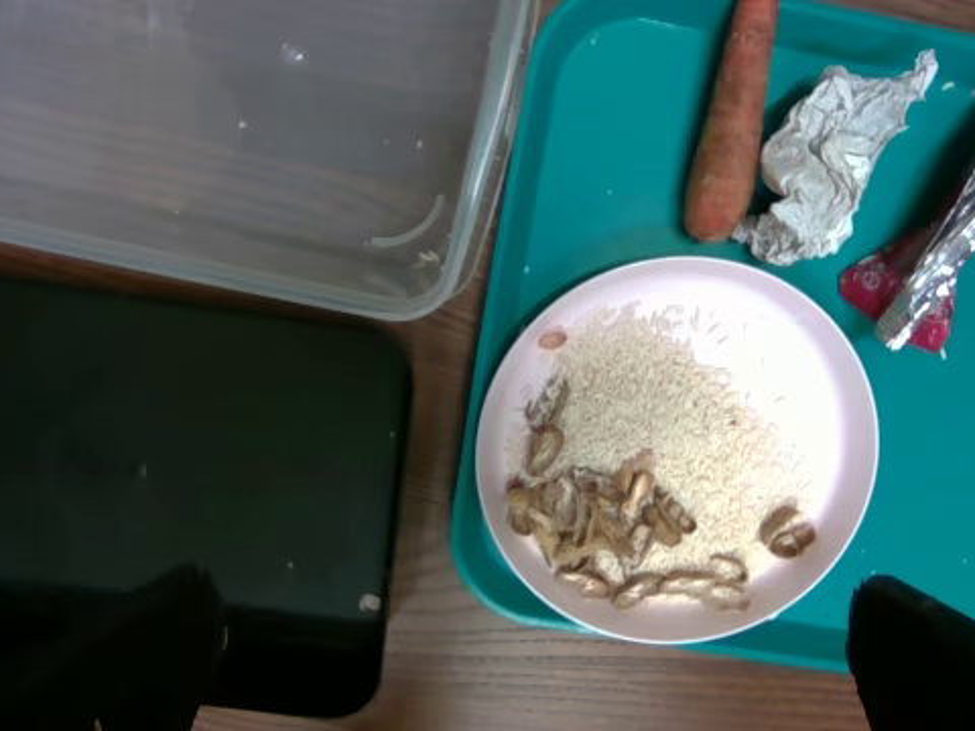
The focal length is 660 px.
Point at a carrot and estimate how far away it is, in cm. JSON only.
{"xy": [724, 173], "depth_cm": 27.4}
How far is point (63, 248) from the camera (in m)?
0.22
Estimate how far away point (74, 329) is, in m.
0.30
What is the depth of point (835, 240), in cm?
28.0
